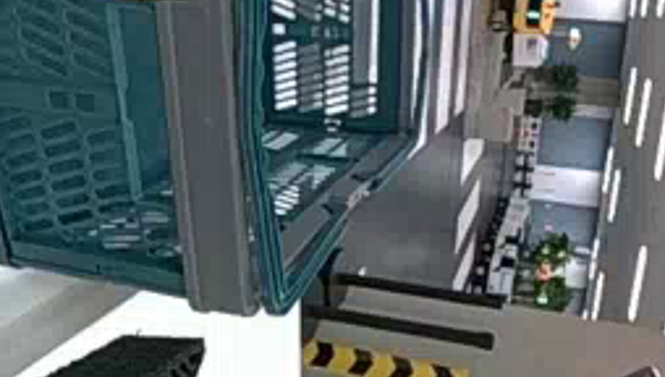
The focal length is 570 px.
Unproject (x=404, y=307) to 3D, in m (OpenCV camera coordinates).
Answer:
(0.408, 0.662, 3.158)

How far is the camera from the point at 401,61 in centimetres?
49.2

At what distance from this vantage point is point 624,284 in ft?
29.104

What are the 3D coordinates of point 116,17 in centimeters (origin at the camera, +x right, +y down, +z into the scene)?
(-9.4, -7.6, 26.5)

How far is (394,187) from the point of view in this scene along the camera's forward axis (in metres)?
3.928

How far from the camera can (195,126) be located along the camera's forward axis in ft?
0.803

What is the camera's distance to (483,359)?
2631 millimetres

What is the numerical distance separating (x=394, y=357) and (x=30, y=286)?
2382 millimetres

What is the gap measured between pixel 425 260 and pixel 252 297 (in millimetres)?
5182

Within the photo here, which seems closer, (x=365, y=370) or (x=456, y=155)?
(x=365, y=370)

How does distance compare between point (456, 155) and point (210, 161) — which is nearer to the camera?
point (210, 161)

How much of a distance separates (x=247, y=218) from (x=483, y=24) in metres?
6.625

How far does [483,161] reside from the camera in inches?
326.25

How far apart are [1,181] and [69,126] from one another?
2.14 inches

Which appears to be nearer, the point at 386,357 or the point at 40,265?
the point at 40,265

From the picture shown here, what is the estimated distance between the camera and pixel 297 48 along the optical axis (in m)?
0.537

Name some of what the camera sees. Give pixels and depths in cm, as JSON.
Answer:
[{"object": "crate", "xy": [218, 119], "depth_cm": 24.1}]

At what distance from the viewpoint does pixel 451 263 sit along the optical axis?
6842 mm
